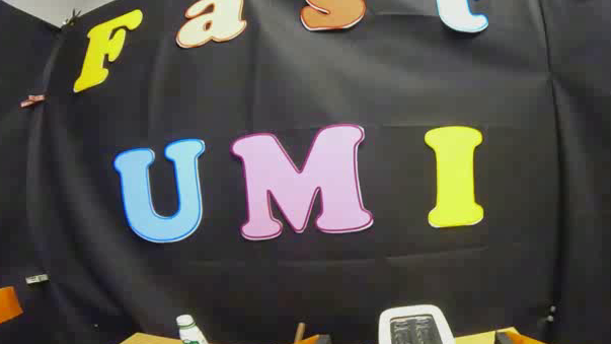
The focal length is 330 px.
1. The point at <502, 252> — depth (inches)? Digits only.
31.4
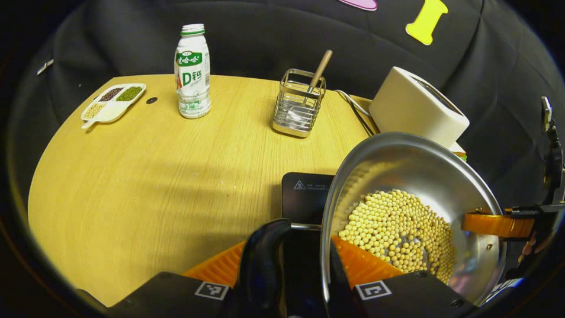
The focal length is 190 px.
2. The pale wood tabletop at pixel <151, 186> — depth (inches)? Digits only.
8.8
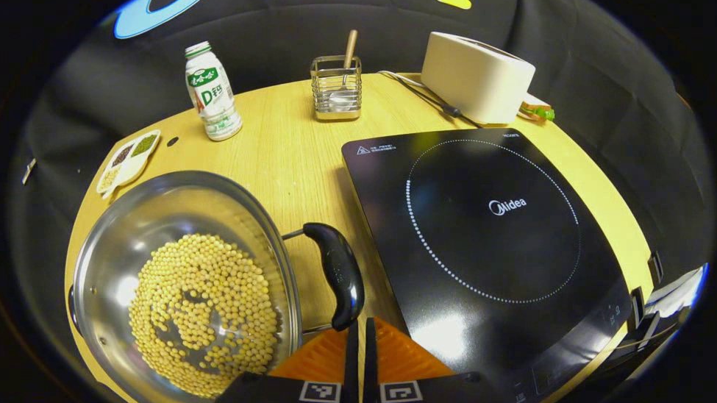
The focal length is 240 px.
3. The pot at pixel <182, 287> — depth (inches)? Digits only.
6.9
